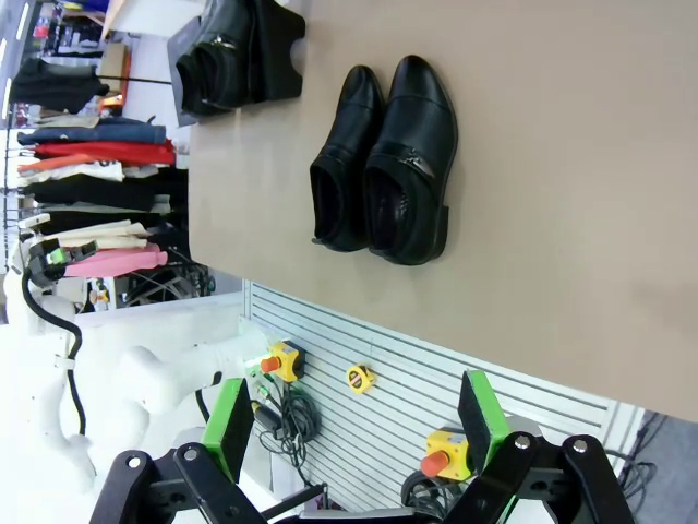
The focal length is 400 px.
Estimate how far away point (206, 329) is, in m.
2.087
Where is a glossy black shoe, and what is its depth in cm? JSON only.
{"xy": [410, 158], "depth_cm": 43.5}
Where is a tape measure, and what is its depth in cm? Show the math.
Pixel: (360, 377)
Opposite edges: (350, 367), (368, 389)
Span in pixels = √((368 - 350)² + (389 - 367)²) = 28 px
Actual span ≈ 6.1 cm
Depth = focal length · actual span / span in pixels = 400 · 6.1 / 28 = 87.1 cm
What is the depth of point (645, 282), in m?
0.326
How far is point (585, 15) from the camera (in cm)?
32.0
